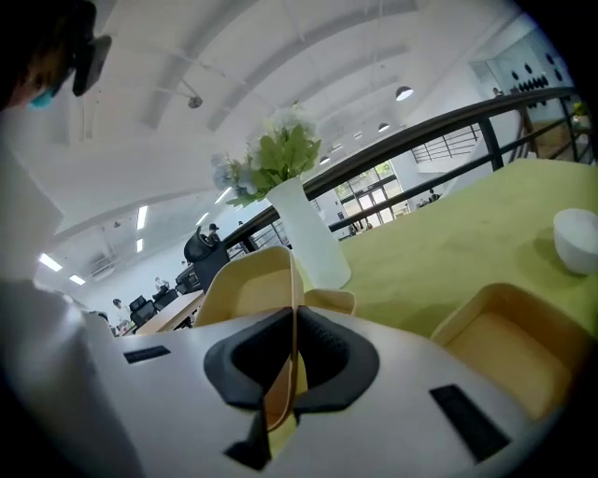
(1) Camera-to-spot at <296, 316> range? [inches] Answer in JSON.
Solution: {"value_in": 4.0}
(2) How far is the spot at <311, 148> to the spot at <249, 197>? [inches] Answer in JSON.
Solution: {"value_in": 5.8}
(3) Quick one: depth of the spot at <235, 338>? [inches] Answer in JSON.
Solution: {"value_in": 2.4}
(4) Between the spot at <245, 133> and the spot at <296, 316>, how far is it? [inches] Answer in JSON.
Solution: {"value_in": 188.1}
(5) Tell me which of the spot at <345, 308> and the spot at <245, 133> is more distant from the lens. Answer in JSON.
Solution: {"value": "spot at <245, 133>"}
